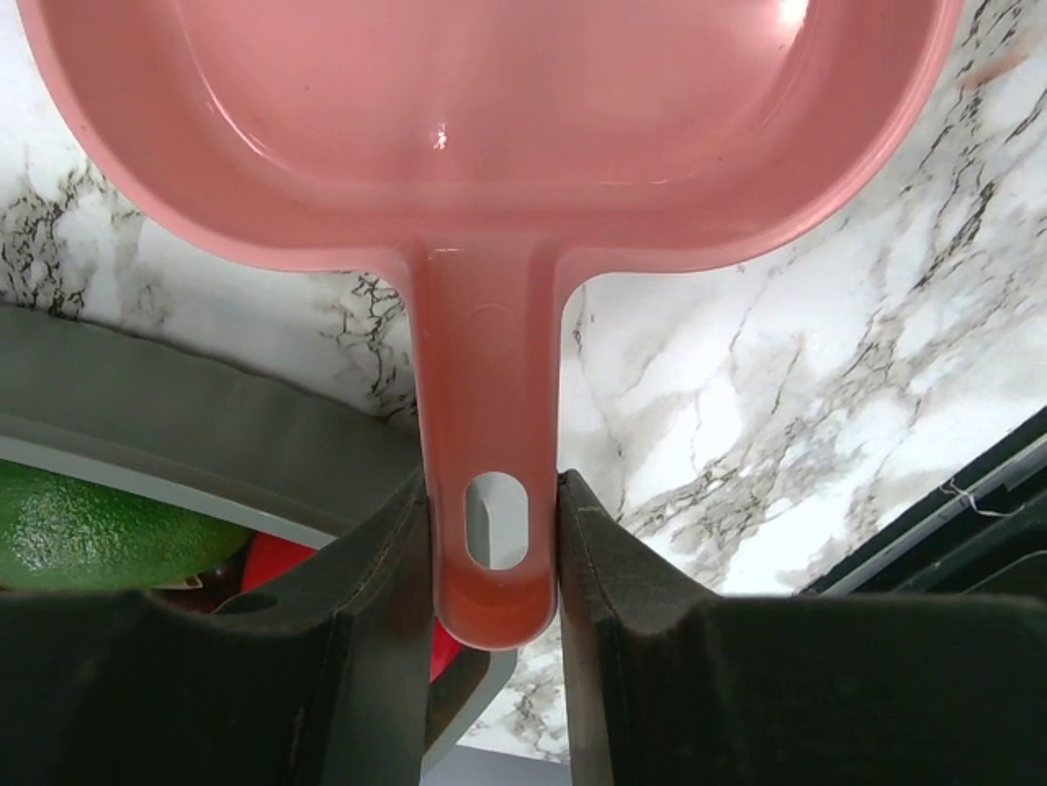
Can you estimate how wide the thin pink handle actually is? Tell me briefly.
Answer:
Probably around 2.4 cm.
